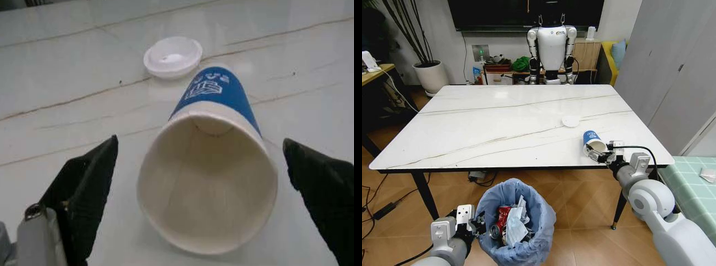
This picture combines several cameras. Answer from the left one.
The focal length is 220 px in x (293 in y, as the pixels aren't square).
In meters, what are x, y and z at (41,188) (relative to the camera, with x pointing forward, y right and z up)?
(0.225, -0.140, -0.043)

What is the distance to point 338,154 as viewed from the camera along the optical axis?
19.8 centimetres

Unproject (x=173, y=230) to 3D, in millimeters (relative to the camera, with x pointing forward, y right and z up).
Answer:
(146, -2, -49)

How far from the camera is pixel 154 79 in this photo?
1.116ft

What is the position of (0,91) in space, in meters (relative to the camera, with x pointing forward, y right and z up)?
(0.397, -0.319, 0.056)

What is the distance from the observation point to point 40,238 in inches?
2.61

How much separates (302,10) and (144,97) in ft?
1.147

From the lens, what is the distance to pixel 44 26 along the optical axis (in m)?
0.648

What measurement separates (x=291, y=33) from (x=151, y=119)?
270 mm

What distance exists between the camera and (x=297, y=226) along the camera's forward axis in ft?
0.527

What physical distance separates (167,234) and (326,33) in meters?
0.369

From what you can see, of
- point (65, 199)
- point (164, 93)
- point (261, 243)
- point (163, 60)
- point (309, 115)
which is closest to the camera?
point (65, 199)

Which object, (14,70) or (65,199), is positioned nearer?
(65,199)

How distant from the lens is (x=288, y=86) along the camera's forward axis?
27.8cm

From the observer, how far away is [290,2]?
1.537 feet

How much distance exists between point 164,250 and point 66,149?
0.538 ft

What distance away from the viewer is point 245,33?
0.402 meters

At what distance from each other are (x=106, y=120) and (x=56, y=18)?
545 millimetres

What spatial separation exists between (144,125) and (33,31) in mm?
548

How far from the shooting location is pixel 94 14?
642 millimetres

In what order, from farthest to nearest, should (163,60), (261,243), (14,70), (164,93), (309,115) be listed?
(14,70) > (163,60) > (164,93) > (309,115) > (261,243)

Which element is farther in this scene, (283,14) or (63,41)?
(63,41)

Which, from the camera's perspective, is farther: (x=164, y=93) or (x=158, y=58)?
(x=158, y=58)
